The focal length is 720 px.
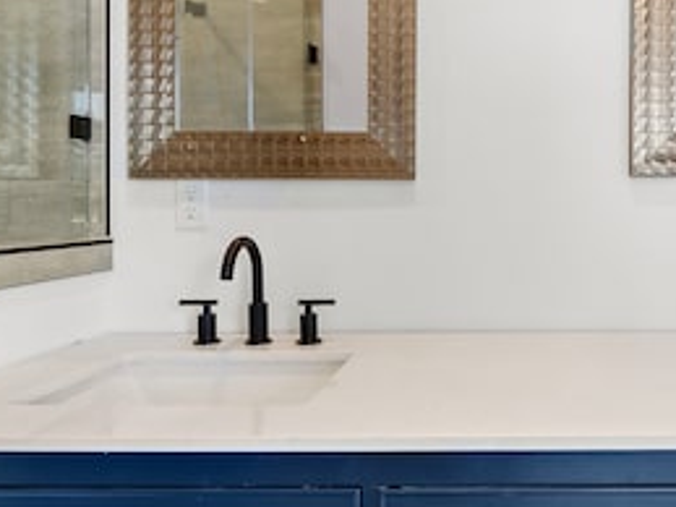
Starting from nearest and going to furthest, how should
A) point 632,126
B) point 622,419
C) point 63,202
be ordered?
1. point 622,419
2. point 632,126
3. point 63,202

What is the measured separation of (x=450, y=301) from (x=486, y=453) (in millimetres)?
643

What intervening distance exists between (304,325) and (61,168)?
587 mm

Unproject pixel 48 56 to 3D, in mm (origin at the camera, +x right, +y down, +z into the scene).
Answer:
(-557, -405, 1604)

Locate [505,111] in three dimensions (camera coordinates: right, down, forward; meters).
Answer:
(0.35, -0.29, 1.42)

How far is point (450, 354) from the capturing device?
1.30 meters

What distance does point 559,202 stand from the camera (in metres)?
1.42

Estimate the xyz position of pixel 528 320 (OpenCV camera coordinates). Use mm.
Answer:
(399, 138, 1450)

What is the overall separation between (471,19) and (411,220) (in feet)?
1.42

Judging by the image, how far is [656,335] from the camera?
136cm

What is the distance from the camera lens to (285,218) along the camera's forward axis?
60.9 inches

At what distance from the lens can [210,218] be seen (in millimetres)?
1586

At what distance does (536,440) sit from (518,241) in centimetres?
67

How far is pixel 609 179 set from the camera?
1390mm

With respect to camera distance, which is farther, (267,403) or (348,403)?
(267,403)

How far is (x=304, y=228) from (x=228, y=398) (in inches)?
14.2

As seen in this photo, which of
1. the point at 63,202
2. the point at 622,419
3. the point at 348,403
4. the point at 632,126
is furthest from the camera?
the point at 63,202

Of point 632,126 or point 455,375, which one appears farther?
point 632,126

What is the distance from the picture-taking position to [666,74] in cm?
132

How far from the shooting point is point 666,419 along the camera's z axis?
849 mm

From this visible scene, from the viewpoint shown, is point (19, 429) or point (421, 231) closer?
point (19, 429)

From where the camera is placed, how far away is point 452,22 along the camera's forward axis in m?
1.43

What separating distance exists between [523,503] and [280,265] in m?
0.82
